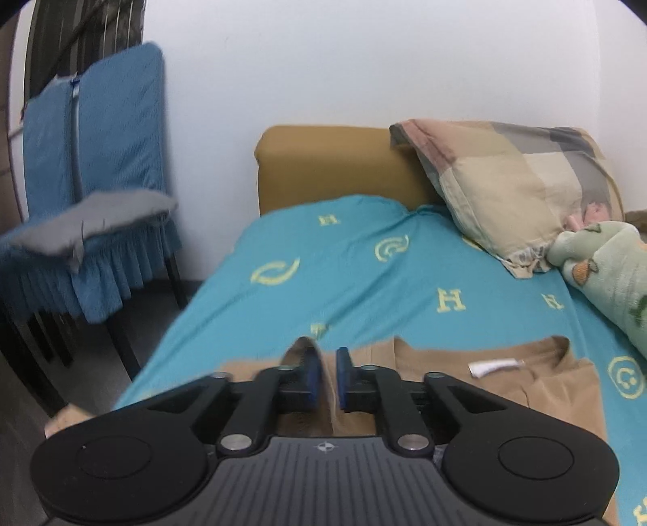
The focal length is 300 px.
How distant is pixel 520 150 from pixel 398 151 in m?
0.293

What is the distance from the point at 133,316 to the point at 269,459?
1.092m

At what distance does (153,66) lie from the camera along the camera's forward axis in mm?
616

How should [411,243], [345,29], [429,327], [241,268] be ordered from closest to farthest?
[429,327] → [241,268] → [411,243] → [345,29]

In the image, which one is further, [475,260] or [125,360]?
[125,360]

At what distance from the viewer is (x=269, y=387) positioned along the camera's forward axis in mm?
84

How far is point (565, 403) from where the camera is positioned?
173mm

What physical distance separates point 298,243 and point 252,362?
0.280 meters

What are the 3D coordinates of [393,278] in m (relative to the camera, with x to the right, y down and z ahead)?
(0.089, -0.002, 0.395)

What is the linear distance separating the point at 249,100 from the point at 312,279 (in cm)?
61.5

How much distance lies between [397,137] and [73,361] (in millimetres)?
1177

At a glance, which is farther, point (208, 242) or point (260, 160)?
point (208, 242)

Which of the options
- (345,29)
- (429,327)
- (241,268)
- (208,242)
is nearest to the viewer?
(429,327)

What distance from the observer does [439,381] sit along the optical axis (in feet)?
0.291

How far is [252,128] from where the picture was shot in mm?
739

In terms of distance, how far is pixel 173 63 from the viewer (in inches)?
25.23

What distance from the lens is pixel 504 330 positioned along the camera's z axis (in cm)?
31.0

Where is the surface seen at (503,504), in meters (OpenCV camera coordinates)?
(0.032, 0.040, 0.035)

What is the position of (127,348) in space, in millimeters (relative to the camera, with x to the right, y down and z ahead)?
(-531, 182, 662)

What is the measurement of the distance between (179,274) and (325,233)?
0.718 meters

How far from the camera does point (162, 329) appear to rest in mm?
878

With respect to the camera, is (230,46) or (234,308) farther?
(230,46)

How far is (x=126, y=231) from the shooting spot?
23.82 inches
